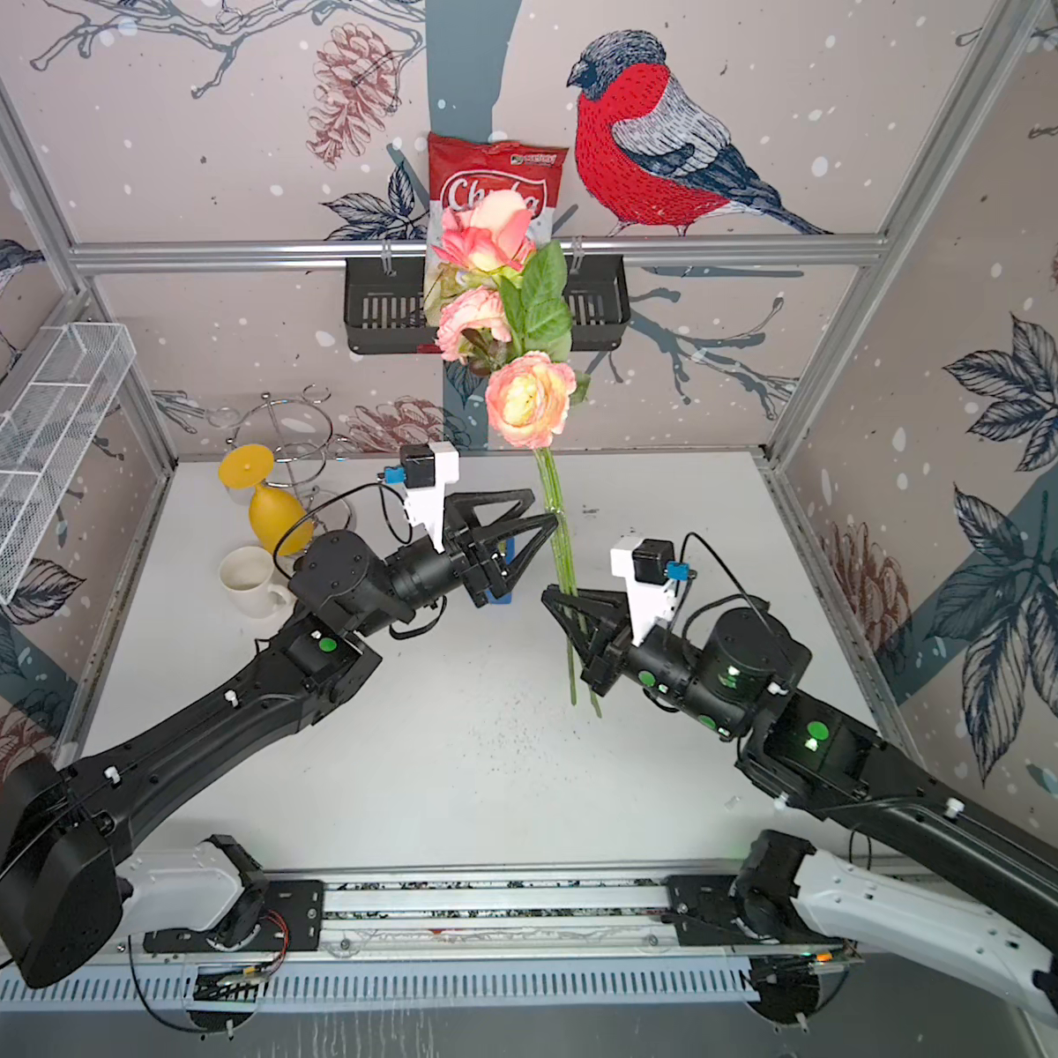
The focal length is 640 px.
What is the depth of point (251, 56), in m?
0.789
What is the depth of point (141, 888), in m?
0.490
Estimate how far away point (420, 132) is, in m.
0.856
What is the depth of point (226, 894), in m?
0.617
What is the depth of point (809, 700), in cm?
53.6
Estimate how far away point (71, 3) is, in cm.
73.9
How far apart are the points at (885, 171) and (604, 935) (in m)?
1.051
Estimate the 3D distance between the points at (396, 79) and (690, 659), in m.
0.774
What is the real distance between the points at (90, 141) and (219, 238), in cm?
18.9
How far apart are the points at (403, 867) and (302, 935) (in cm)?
13.5
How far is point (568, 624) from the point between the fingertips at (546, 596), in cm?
3.6
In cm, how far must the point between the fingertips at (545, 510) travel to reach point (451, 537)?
9.6
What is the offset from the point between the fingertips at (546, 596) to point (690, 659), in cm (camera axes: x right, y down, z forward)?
11.8, 4.7, -7.1
